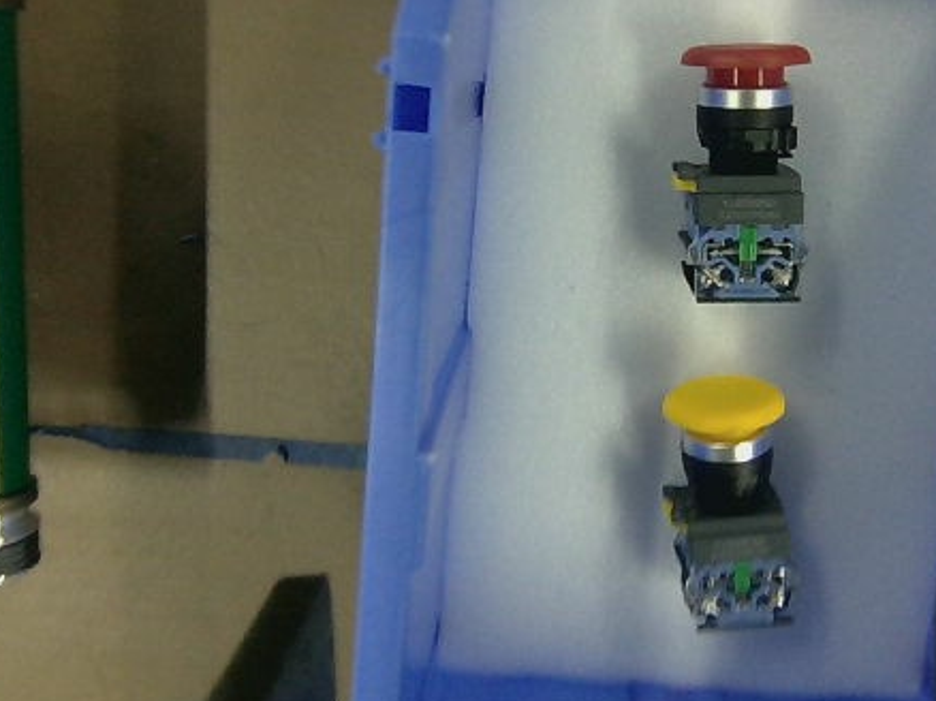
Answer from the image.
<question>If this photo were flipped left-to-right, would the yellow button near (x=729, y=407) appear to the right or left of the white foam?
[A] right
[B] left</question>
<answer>B</answer>
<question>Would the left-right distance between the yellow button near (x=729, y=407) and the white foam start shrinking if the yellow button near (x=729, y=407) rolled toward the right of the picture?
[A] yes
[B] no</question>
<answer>B</answer>
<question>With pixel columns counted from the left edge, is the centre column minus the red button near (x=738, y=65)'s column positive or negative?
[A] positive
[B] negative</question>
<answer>B</answer>
